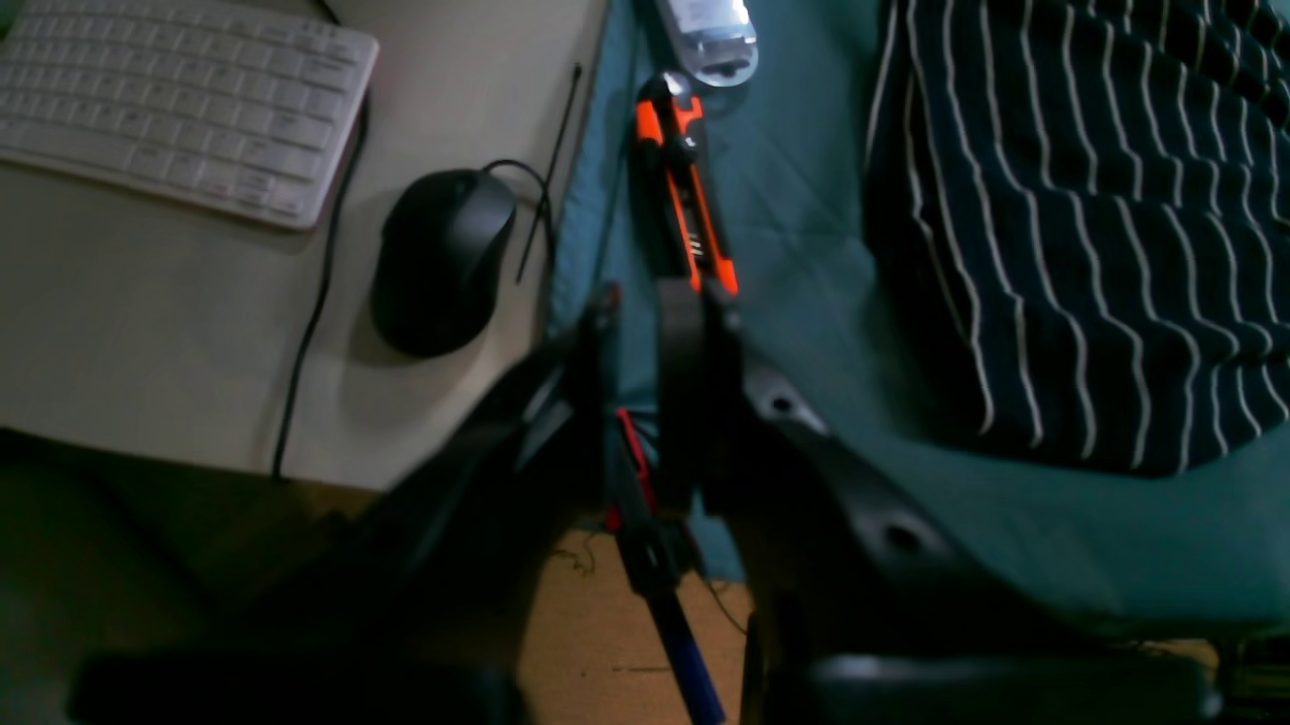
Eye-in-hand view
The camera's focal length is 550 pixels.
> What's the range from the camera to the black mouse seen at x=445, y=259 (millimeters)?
273 millimeters
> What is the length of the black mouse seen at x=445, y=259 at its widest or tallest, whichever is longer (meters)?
0.103 meters
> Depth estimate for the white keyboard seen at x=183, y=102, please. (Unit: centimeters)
30.9 centimeters
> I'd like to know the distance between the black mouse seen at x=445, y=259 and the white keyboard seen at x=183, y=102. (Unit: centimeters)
19.6 centimeters
